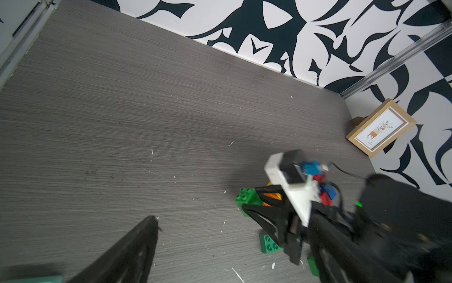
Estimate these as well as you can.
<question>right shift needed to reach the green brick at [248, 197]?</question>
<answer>Yep.</answer>
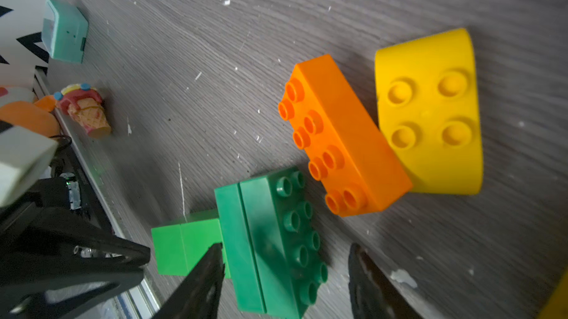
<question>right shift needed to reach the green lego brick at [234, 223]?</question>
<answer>Nope.</answer>
